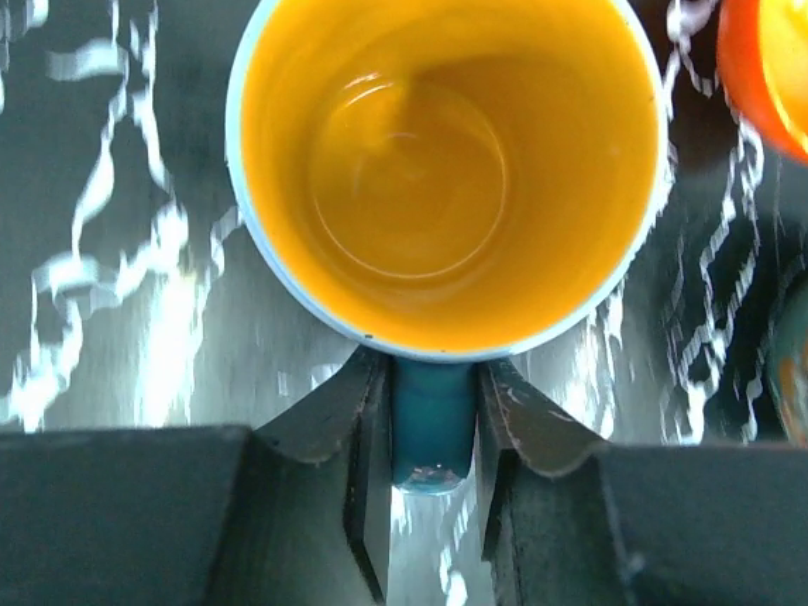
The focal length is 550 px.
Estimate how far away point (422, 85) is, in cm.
15.1
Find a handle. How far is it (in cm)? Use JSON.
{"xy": [433, 395], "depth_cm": 11.7}
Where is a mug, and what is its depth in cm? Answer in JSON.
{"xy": [446, 113], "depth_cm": 15.8}
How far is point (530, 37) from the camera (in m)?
0.12
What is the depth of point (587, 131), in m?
0.12
